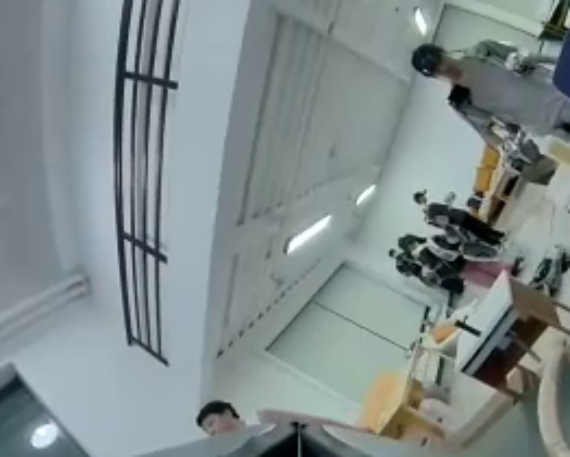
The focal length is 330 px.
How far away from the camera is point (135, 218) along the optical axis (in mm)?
3041

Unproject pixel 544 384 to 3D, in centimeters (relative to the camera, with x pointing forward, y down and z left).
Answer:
(52.6, 31.6, -54.8)

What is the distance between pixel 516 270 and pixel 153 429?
15.011 feet

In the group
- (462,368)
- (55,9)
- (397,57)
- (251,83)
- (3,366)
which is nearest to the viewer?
(462,368)

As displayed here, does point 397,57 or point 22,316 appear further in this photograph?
point 397,57

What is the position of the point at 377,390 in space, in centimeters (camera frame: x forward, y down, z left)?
(374.0, 204.2, -116.6)

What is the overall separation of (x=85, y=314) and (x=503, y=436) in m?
4.842

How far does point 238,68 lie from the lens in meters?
1.874

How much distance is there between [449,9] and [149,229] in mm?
6426

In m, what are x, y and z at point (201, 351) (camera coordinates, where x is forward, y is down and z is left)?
(2.972, 1.167, 0.816)

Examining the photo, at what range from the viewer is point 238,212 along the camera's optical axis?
3034mm

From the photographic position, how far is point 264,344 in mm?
4448

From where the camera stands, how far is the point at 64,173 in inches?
140.64

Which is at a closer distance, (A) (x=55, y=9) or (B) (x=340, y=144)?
(A) (x=55, y=9)

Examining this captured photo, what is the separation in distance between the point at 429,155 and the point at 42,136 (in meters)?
6.029

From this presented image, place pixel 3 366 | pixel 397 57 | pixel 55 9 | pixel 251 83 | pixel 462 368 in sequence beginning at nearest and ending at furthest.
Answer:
1. pixel 462 368
2. pixel 251 83
3. pixel 55 9
4. pixel 3 366
5. pixel 397 57

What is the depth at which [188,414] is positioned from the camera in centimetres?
330.3

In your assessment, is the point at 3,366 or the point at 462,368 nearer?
the point at 462,368

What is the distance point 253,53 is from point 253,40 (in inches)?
3.25

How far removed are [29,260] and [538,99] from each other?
5.113m

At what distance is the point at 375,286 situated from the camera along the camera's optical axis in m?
6.421

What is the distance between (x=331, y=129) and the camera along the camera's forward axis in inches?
161.26

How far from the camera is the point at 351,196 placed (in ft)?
18.984
